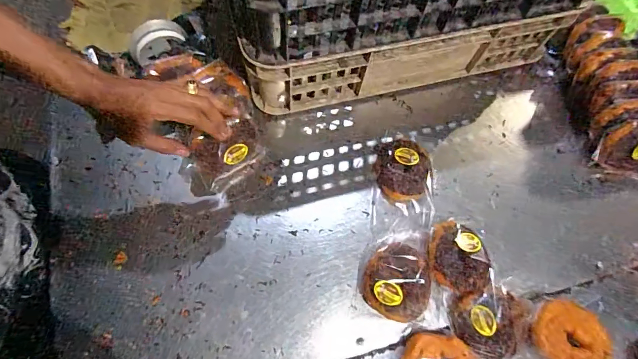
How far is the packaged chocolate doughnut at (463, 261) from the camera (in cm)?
55.7
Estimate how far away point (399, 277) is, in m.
0.519
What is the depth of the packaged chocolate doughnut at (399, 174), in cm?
61.4
